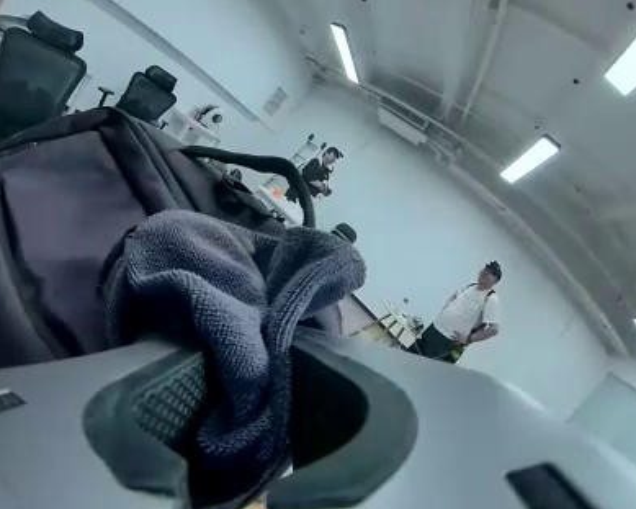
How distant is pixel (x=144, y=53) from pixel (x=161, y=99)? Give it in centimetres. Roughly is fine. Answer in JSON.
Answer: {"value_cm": 103}
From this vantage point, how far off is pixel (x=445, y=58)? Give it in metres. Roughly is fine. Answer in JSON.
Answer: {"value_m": 2.51}
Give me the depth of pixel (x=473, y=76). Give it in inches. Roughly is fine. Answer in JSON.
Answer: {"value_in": 99}
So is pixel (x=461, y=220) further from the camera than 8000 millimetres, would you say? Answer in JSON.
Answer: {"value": false}
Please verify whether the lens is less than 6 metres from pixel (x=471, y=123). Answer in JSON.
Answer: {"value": true}
